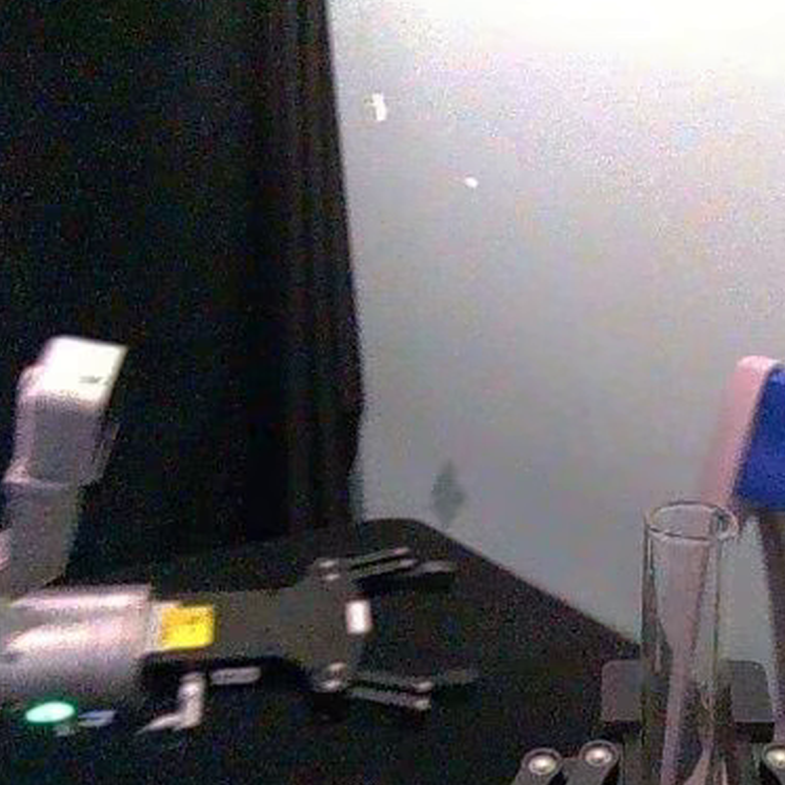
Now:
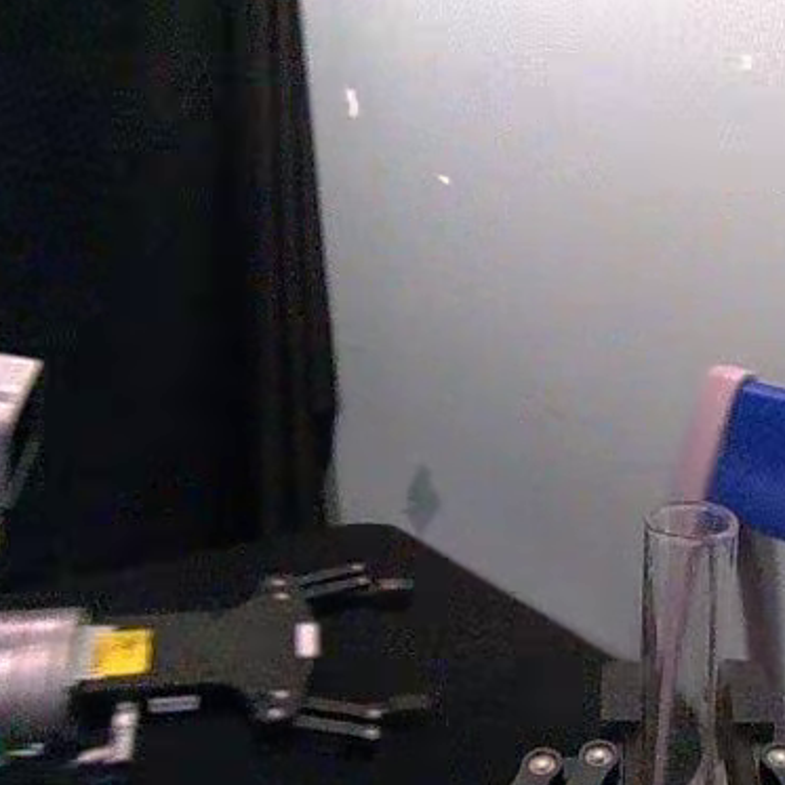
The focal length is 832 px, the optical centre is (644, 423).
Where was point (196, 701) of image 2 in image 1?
[256, 673]
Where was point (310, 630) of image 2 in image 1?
[360, 608]
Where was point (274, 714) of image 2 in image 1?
[330, 685]
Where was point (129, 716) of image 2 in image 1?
[195, 686]
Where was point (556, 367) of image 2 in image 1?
[582, 362]
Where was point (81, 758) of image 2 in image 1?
[150, 725]
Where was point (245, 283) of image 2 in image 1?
[274, 282]
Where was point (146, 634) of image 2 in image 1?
[208, 610]
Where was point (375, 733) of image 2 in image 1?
[426, 704]
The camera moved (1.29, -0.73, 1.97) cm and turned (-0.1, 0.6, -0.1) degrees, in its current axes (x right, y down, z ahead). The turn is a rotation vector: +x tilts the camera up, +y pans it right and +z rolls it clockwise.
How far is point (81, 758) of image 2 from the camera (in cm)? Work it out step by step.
Same point in image 1: (150, 725)
Lens distortion: too large to triangulate
Estimated depth ≈ 33.8 cm
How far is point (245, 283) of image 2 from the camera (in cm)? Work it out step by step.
Same point in image 1: (274, 282)
Lens distortion: small
Corrected for the turn = (274, 282) rotated by (0.1, -0.6, 0.1) degrees = (264, 279)
Disparity in x = 264 - 245 = 19 px
Pixels from centre = 264 - 644 = -380 px
Depth = (focal length * move right - pixels from centre * move ahead) / disparity = (832 * 1.29 - (-380) * 1.97) / 19 = (1073.28 - (-748.6)) / 19 = 1821.88 / 19 = 95.9 cm
